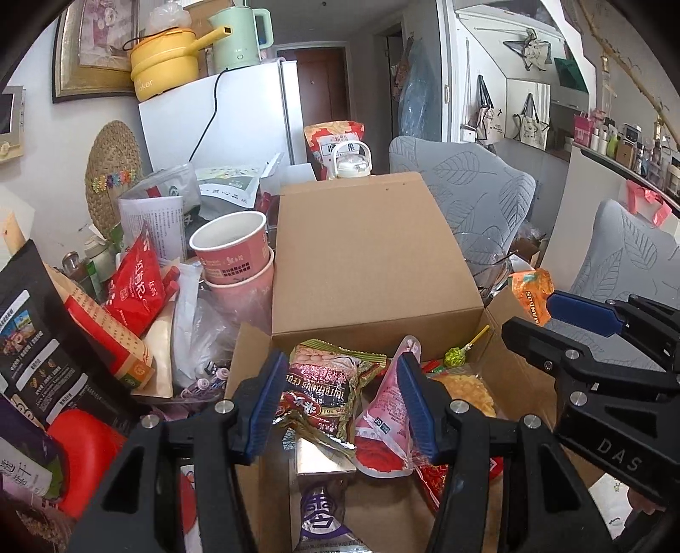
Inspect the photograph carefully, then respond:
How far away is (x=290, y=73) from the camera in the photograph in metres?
0.573

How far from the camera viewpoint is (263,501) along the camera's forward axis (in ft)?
0.434

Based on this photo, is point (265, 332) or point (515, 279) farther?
point (515, 279)

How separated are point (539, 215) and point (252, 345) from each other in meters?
2.138

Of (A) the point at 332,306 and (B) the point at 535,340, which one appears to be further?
(A) the point at 332,306

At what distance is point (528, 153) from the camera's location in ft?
4.668

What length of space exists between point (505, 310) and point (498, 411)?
0.111 metres

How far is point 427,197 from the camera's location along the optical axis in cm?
35.3

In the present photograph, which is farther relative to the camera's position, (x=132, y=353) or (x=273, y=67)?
(x=273, y=67)

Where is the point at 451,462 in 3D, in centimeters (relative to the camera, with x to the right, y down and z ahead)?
(3.4, 5.3, 6.1)

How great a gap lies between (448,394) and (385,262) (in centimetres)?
21.9

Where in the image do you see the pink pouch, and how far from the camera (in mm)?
[383,409], 199 mm

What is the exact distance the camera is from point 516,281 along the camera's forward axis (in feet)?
3.707

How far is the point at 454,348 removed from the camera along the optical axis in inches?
11.44

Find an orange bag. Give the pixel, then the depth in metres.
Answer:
(529,294), 1.088 metres

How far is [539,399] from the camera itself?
162mm

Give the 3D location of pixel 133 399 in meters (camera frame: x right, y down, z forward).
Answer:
(-0.237, 0.129, 0.211)

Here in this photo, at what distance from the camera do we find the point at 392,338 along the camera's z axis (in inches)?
10.61

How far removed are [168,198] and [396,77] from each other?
2171 mm
